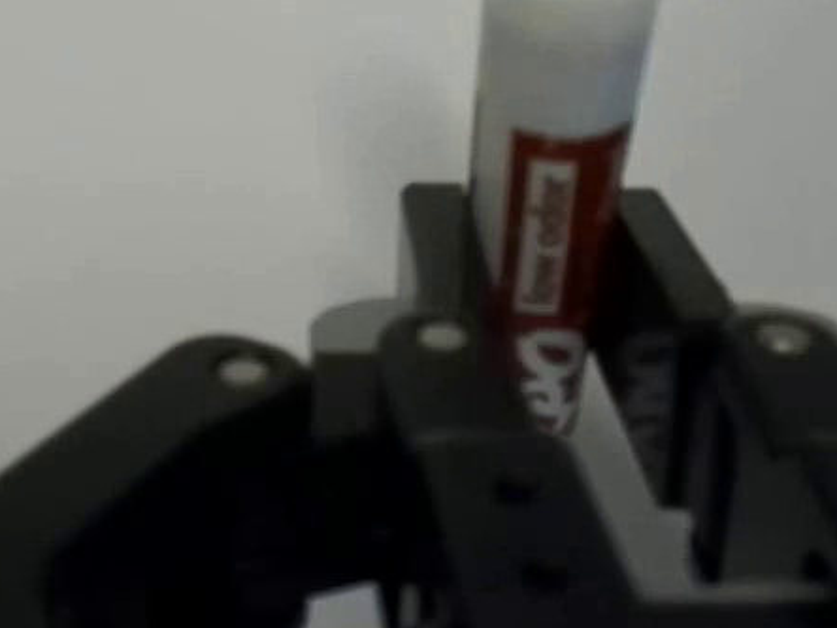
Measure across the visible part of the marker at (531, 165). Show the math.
True size ≈ 1.6 cm
Edge pixels: (473, 155), (618, 180)
Size in the image = sqrt((618 - 473)^2 + (180 - 155)^2) = 147 px
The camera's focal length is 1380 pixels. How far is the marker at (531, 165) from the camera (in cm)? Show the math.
Distance from the camera = focal length * true size / size in the image = 1380 * 1.6 / 147 = 15.0 cm
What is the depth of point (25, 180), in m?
0.227
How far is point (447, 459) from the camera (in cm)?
10.2
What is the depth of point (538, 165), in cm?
15.2
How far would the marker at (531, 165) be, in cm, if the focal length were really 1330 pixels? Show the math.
Distance from the camera = focal length * true size / size in the image = 1330 * 1.6 / 147 = 14.5 cm
